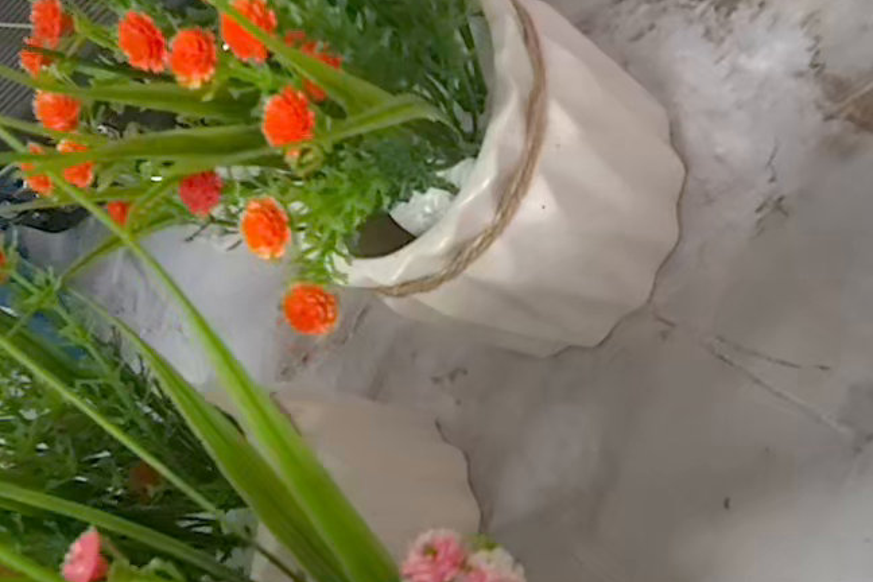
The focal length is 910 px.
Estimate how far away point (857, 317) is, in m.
0.235
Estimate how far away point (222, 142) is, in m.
0.177
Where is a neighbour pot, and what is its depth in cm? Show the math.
Position in the image: (532, 262)
Edge pixels: (480, 330), (596, 49)
Size in the image = √((596 - 480)² + (330 - 49)²) = 304 px
Real size ≈ 7.8 cm
Depth = focal length · real size / size in the image = 910 · 7.8 / 304 = 23.3 cm
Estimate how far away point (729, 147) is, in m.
0.267
